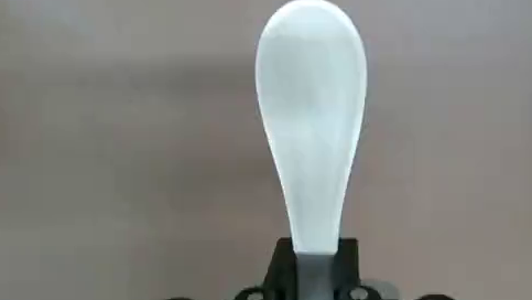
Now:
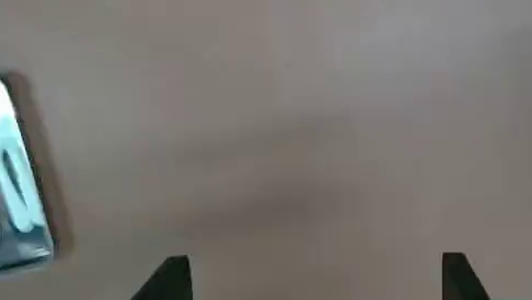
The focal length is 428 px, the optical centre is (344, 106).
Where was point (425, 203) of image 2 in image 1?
[412, 206]
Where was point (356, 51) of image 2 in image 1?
out of view
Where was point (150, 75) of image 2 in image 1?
out of view
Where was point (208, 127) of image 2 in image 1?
[154, 51]
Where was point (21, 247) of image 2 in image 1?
out of view
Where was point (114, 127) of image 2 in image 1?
[29, 25]
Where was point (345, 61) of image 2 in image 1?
[350, 2]
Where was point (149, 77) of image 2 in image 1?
out of view
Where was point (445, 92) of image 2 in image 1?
[471, 72]
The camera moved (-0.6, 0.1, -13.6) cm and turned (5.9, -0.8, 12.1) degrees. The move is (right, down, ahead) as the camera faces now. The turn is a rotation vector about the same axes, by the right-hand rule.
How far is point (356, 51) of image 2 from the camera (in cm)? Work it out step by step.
Match in image 1: out of view, so can't triangulate
Estimated depth ~ 55.1 cm
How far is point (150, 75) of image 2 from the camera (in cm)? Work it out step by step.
Match in image 1: out of view, so can't triangulate
Estimated depth ~ 55.5 cm
